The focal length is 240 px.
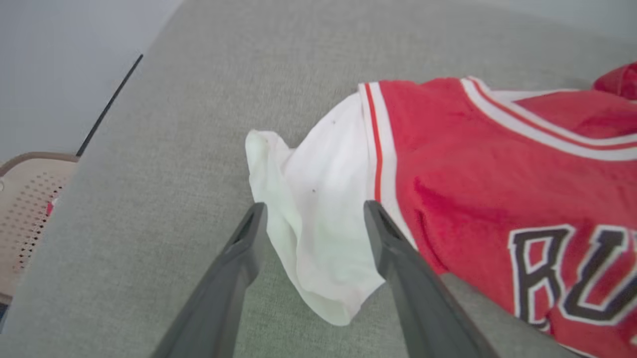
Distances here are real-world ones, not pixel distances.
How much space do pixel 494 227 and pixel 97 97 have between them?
0.83 metres

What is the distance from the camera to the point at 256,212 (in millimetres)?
94

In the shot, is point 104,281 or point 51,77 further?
point 51,77

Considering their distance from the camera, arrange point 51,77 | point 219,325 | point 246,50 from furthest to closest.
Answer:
point 51,77, point 246,50, point 219,325

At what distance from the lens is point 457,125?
0.559ft

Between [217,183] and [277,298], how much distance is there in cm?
9.1

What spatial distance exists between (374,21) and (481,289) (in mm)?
258

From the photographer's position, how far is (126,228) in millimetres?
172

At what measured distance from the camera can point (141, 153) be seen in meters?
0.20

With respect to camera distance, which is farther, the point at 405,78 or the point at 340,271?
the point at 405,78

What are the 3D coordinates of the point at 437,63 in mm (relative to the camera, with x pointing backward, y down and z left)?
(-226, -102, -113)

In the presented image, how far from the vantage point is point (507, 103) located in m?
0.17

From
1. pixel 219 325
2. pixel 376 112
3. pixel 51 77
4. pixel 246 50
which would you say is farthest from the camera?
pixel 51 77

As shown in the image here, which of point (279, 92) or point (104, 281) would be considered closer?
point (104, 281)

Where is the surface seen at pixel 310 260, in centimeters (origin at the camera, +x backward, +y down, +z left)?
(-14.5, 5.2, 0.4)

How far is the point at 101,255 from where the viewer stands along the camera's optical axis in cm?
16.6

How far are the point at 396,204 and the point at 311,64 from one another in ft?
0.50

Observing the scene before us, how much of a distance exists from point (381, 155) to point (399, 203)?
0.117 feet

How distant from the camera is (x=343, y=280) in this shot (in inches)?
5.64

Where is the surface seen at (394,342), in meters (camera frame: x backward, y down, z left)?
(-0.141, 0.100, -0.046)

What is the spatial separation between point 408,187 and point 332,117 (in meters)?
0.07

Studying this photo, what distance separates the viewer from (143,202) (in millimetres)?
179

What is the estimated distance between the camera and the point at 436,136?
0.17m
